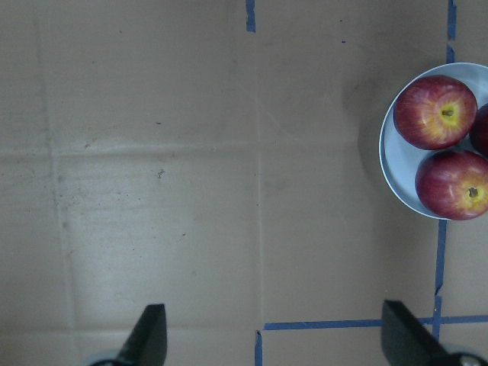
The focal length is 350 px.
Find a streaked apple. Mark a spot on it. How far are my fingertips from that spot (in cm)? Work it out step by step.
Where the fingertips would meet: at (271, 311), depth ≈ 16.0 cm
Streaked apple: at (435, 112), depth ≈ 35.2 cm
Ahead = object depth − fingertip depth = 35.2 − 16.0 = 19.2 cm
Right of the fingertips ≈ 17.7 cm
Down from the fingertips ≈ -12.9 cm
Straight-line distance = √(ahead² + right² + down²) = √(19.2² + 17.7² + (-12.9)²) = 29.1 cm
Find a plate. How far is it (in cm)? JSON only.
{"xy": [400, 158], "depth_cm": 41.8}
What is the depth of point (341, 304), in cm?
45.8
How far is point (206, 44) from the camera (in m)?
0.407
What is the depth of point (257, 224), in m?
0.441
